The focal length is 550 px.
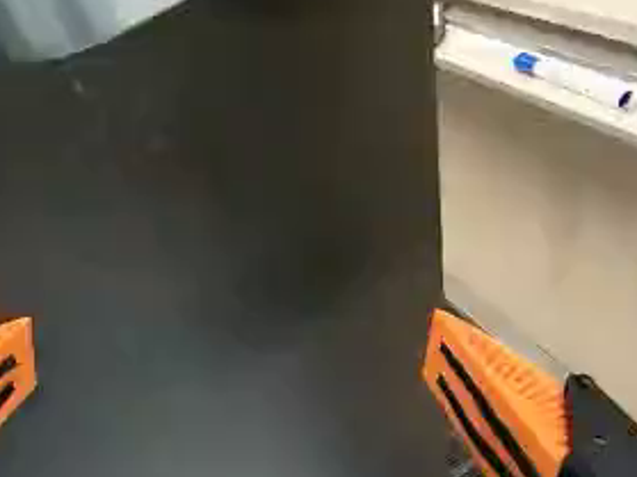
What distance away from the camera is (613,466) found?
5.25 inches

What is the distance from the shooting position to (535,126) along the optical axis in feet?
2.876

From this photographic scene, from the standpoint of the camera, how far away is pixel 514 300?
1.119 meters

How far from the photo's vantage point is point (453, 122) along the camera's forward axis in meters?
1.020

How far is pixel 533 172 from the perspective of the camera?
0.926 metres

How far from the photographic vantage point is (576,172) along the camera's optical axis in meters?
0.859

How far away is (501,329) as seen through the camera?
1.196 meters

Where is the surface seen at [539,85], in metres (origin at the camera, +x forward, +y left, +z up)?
(0.605, -0.222, 0.160)

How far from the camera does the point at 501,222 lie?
3.428ft

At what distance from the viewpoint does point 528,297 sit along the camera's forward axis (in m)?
1.083
